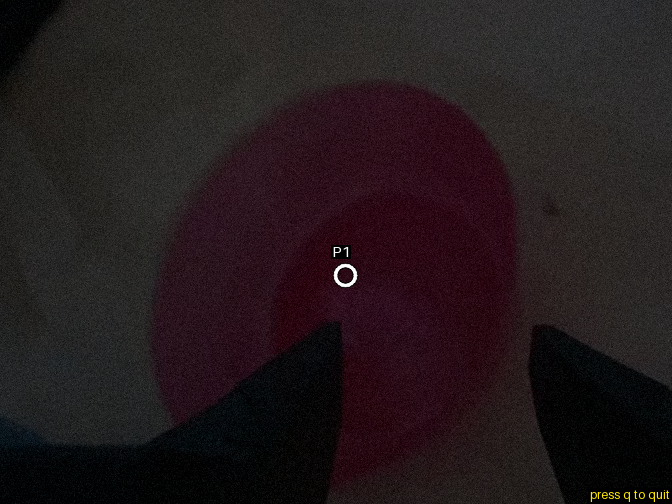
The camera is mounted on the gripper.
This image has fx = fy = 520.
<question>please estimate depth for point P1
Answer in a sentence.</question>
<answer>It's roughly 18.8 centimetres from the lens.</answer>
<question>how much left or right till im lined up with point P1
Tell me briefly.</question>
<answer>Just about 2.5 centimetres left.</answer>
